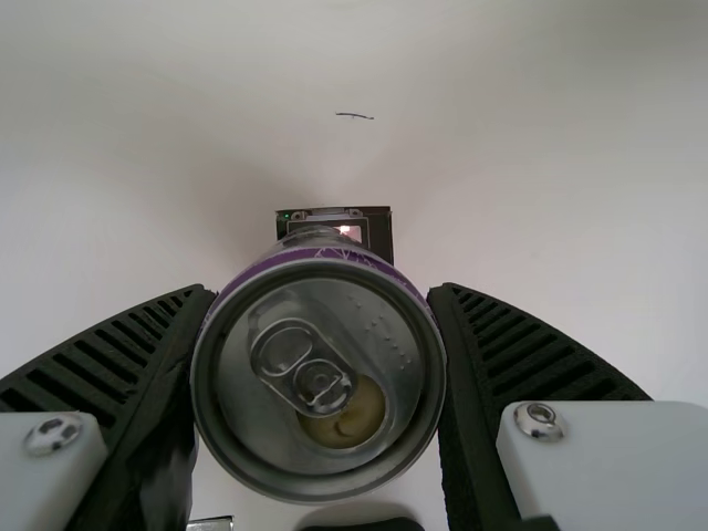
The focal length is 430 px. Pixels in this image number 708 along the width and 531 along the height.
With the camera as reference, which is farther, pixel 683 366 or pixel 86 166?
pixel 683 366

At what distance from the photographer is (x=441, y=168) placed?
0.27 meters

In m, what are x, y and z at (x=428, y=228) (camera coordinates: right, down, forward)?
(0.046, -0.019, 0.269)

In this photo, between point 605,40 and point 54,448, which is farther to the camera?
point 605,40

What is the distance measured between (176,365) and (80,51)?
236 millimetres

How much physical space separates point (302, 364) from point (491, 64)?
247 millimetres

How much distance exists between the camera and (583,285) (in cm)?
28.3

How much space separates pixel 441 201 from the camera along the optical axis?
0.27 meters

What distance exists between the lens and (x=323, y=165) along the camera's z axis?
260mm

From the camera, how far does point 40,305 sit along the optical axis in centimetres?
24.4

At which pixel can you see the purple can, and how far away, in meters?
[318, 375], 0.093 meters

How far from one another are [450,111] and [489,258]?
95 millimetres

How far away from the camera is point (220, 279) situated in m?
0.26

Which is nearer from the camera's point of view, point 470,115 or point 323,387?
point 323,387

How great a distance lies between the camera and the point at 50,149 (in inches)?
9.49

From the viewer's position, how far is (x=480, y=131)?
0.885 ft

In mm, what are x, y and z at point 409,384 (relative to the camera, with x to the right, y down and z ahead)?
(13, 29, 98)

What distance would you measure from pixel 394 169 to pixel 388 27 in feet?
0.28
